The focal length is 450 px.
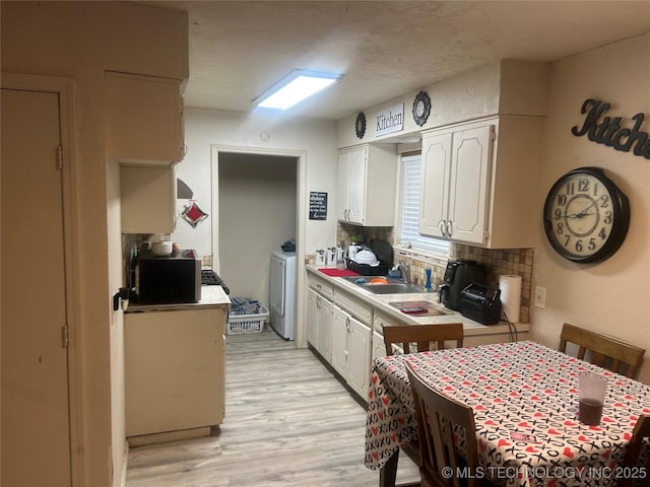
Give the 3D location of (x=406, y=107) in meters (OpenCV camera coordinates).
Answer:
(0.64, -1.08, 3.57)

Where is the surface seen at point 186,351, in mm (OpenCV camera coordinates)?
(-915, 714, 2990)

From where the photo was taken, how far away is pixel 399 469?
9.32 ft

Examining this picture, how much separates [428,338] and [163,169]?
5.80 feet

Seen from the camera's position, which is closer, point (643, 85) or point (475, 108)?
point (643, 85)

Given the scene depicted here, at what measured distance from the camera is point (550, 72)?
106 inches

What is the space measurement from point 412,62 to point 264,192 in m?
3.28

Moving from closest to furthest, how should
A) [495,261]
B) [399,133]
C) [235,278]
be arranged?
[495,261] < [399,133] < [235,278]

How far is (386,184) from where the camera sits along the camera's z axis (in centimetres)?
435

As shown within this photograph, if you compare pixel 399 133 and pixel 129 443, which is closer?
pixel 129 443

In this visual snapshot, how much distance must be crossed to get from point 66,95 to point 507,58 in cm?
229

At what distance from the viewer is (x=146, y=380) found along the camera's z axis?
293 cm

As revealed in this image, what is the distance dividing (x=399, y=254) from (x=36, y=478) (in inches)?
126

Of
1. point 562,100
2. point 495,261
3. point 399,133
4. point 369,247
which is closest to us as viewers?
point 562,100

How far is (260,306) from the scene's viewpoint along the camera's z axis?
5.61 metres

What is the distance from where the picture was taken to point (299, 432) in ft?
10.5

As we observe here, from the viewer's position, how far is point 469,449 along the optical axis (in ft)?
4.94

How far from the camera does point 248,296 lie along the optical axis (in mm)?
5812

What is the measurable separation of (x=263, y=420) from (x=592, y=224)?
2531mm

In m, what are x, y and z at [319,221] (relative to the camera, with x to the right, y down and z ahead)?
(-0.06, -0.24, 4.89)

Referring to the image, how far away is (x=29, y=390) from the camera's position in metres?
1.98

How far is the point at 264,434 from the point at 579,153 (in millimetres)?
2670

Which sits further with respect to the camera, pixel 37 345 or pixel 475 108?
pixel 475 108
